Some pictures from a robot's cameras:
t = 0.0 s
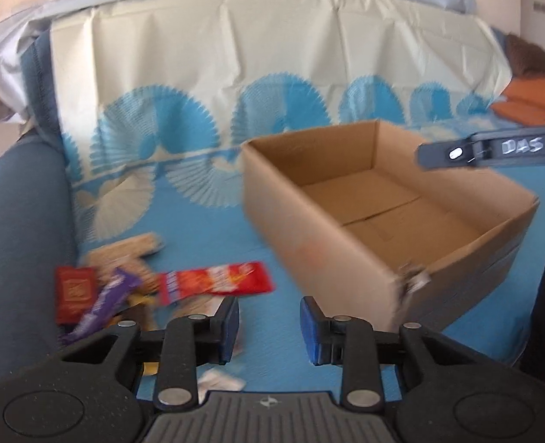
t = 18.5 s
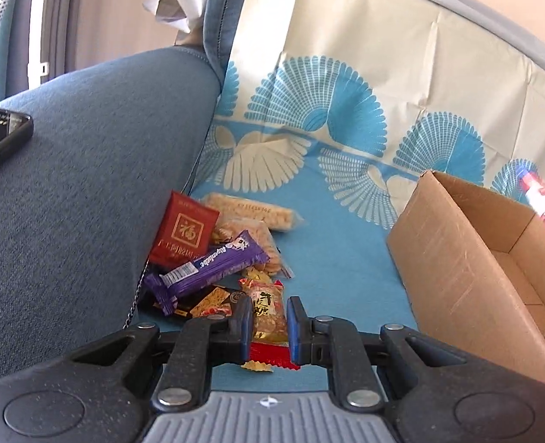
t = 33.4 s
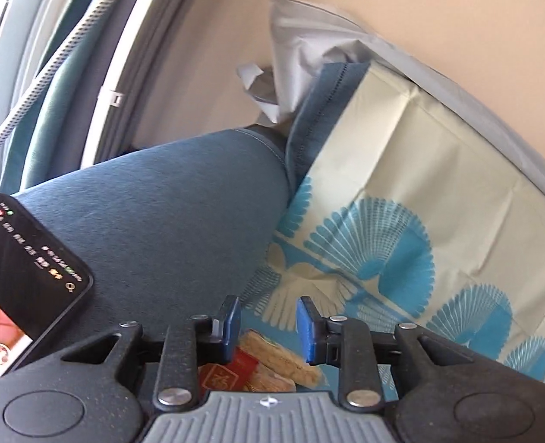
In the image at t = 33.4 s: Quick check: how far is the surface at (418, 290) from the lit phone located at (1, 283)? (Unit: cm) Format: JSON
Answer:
{"value_cm": 60.3}
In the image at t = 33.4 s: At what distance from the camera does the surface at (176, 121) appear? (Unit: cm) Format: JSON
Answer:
{"value_cm": 83.1}
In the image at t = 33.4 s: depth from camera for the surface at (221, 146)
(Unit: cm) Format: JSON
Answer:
{"value_cm": 43.6}
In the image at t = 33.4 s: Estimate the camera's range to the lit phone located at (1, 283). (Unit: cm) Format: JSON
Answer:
{"value_cm": 9.8}
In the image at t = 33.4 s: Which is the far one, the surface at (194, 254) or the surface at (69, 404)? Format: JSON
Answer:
{"value": "surface at (194, 254)"}
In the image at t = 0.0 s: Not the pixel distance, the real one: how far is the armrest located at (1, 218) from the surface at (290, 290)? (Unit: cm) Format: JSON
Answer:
{"value_cm": 38.1}
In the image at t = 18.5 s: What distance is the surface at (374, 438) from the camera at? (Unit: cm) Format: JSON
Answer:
{"value_cm": 4.7}
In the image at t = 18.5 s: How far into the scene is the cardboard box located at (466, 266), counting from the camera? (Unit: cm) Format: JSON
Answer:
{"value_cm": 28.0}
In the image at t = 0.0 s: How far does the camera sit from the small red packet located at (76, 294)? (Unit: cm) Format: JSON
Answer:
{"value_cm": 33.1}
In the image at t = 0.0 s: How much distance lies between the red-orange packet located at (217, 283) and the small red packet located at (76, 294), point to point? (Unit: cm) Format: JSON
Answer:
{"value_cm": 18.2}
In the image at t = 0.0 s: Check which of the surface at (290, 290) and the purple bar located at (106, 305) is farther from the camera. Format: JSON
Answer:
{"value": "surface at (290, 290)"}
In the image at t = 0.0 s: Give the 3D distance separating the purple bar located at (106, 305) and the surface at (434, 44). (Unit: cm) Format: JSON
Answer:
{"value_cm": 120.2}
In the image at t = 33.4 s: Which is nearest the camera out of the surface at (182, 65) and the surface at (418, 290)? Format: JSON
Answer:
{"value": "surface at (418, 290)"}
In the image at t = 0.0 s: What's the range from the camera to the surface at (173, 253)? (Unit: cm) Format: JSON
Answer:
{"value_cm": 47.0}
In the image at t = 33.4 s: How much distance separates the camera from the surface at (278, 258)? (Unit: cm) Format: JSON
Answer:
{"value_cm": 52.2}
